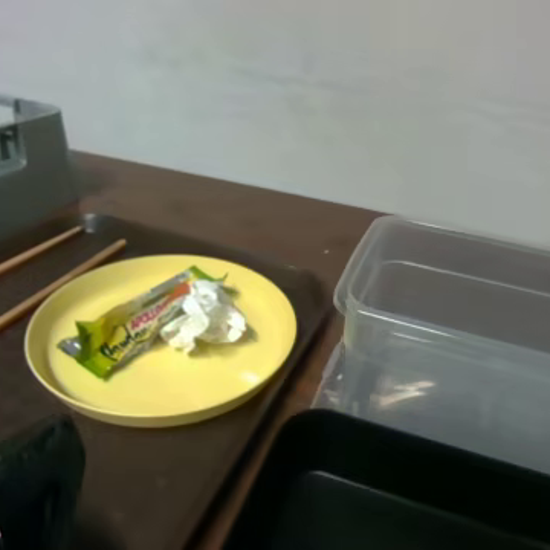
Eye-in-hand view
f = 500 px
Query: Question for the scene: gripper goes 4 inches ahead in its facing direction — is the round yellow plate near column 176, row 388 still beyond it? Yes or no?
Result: Yes
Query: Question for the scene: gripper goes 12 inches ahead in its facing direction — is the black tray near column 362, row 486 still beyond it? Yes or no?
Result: No
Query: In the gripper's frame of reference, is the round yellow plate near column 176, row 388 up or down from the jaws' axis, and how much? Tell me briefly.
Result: The gripper should go 13.5 centimeters down.
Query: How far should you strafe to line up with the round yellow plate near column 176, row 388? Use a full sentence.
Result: The left/right displacement of the round yellow plate near column 176, row 388 relative to the tool tip is 9.4 centimeters to the left.
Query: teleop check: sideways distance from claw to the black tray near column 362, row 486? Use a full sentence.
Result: To be in line with the black tray near column 362, row 486, the fingertips should slide 2.5 centimeters to the right.
